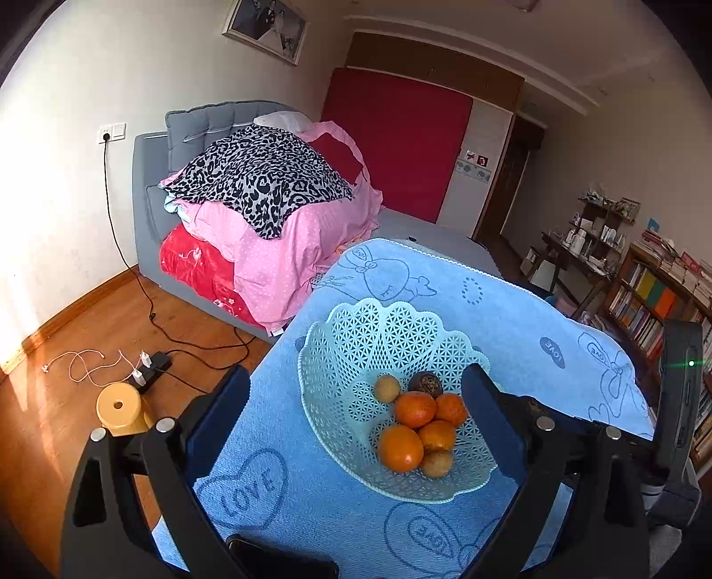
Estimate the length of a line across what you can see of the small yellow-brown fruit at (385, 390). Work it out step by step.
Real size ≈ 2.8 cm
Opposite edges: (378, 400), (395, 377)
Size in pixels = √((395 − 378)² + (400 − 377)²) = 29 px
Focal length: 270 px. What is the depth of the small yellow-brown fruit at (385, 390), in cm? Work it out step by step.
Distance = focal length × real size / size in pixels = 270 × 2.8 / 29 = 26.1 cm
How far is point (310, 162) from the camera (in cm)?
129.3
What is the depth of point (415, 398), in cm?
23.7
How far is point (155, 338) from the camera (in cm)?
106.4
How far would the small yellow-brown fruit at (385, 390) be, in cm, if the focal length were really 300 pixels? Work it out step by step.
Distance = focal length × real size / size in pixels = 300 × 2.8 / 29 = 29.0 cm
